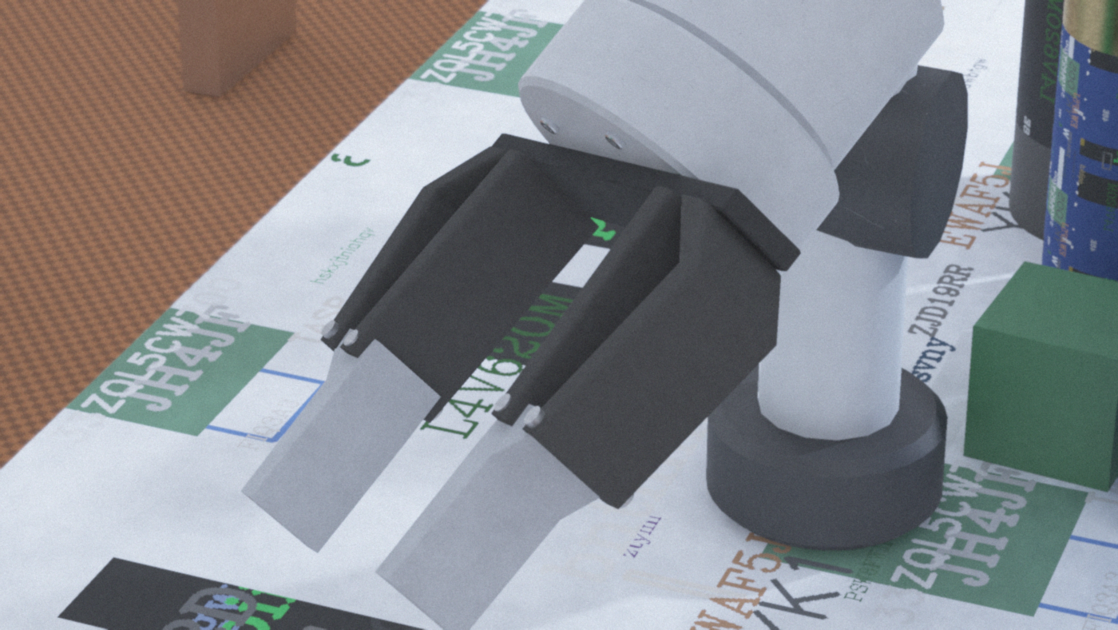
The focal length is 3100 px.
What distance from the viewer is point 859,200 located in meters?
0.96

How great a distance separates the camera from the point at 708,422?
1.04 m

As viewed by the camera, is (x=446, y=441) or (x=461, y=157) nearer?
(x=446, y=441)

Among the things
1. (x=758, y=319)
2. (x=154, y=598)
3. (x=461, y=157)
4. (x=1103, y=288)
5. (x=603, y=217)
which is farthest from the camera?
(x=461, y=157)

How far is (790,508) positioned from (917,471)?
44mm

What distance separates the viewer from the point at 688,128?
26.40 inches

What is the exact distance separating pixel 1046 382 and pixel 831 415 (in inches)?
3.27

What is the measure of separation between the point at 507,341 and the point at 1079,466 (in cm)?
22.0

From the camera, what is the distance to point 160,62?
3.56m

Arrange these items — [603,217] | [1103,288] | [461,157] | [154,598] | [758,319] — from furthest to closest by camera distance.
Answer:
[461,157] → [1103,288] → [154,598] → [603,217] → [758,319]

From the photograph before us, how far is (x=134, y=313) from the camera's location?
3.05m

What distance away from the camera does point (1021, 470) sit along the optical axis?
1.07 metres

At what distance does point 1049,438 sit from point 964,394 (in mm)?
62

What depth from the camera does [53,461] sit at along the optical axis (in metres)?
1.07

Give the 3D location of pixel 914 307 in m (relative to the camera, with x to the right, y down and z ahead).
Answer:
(0.134, -0.003, 1.169)

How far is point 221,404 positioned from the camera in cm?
110.6

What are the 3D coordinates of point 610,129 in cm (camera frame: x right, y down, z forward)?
(1.1, -4.1, 68.0)

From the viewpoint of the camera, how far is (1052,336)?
1.04 metres

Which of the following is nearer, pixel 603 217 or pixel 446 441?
pixel 603 217

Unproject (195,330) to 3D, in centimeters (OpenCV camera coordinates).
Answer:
(-13.5, 0.6, 115.3)

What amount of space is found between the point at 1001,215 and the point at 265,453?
0.33 m

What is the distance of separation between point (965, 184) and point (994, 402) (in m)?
0.22

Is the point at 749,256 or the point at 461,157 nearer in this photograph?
the point at 749,256
